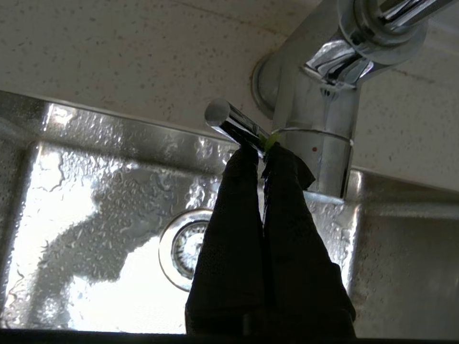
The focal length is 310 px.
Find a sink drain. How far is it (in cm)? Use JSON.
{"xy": [184, 232], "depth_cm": 41.5}
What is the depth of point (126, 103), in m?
0.216
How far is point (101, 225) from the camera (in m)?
0.398
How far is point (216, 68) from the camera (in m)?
0.226
